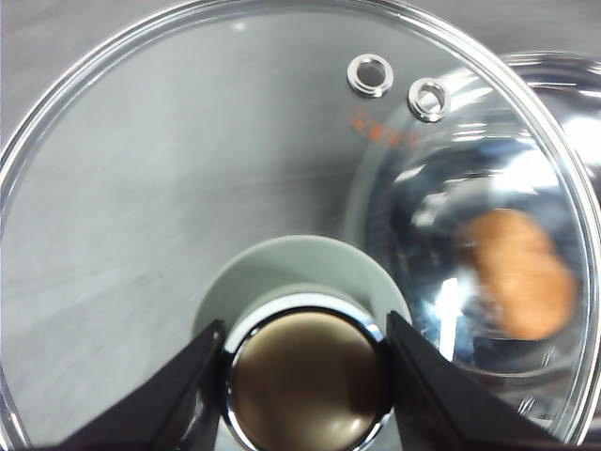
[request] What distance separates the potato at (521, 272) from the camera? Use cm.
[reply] Around 29.1 cm
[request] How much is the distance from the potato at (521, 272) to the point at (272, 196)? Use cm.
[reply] Around 22.4 cm
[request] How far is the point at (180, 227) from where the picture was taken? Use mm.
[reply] Around 413 mm
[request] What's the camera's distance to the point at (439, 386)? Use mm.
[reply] Around 85 mm
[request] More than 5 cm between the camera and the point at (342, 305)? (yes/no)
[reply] Yes
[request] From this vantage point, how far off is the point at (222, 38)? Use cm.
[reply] Around 43.4 cm
